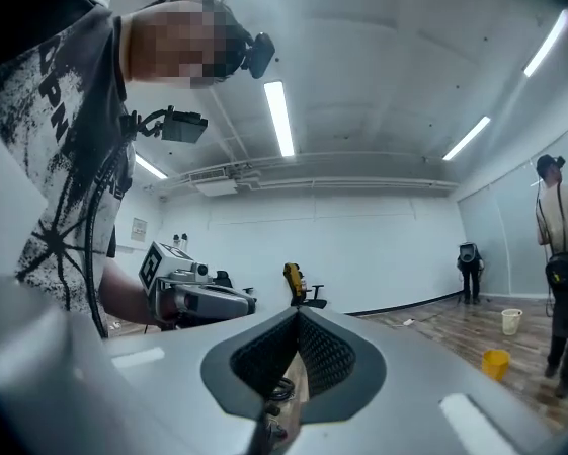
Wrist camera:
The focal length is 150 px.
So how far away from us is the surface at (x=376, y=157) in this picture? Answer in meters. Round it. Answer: 3.22 m.
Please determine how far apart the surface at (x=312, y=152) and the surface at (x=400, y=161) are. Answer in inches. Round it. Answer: 97 in.
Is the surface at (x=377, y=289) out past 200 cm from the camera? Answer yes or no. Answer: Yes.
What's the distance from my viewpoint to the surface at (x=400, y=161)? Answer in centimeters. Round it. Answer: 325 cm.
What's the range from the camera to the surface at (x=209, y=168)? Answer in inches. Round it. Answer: 129 in.
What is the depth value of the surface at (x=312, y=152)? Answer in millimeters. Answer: 3321 mm.
